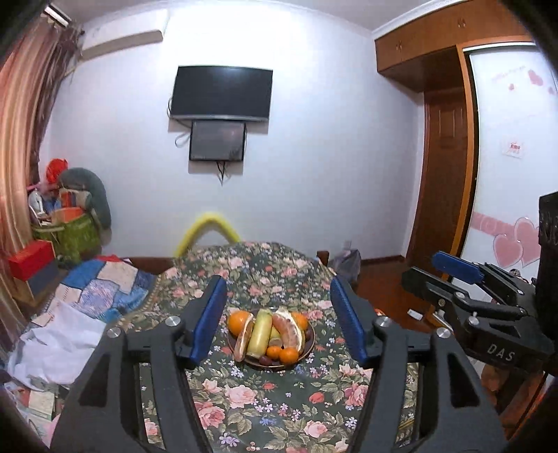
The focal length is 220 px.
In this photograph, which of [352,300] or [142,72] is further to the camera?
[142,72]

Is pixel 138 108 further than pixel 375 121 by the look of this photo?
No

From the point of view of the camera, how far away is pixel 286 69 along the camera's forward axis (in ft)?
4.63

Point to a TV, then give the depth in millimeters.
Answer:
(220,92), 1285 millimeters

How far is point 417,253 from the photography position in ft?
6.61

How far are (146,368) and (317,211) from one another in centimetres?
169.9

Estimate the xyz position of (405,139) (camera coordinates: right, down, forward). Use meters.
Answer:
(1.350, -0.909, 1.879)

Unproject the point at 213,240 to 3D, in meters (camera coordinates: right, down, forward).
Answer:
(-0.524, 0.128, 1.637)

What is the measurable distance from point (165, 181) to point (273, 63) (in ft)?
4.14

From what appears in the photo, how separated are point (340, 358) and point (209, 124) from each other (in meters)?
1.51

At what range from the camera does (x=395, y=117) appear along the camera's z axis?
1.77 m

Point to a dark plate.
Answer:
(307, 348)

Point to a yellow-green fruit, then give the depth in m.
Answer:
[260, 335], 0.391 m

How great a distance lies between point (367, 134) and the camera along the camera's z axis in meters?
1.75

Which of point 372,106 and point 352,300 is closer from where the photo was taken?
point 352,300

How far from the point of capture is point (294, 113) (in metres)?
1.54

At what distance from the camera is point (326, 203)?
1832mm

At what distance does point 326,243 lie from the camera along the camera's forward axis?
1957 millimetres

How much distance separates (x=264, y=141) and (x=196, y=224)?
81.8 centimetres

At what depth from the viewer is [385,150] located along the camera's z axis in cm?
184.5

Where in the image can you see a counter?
(279, 411)
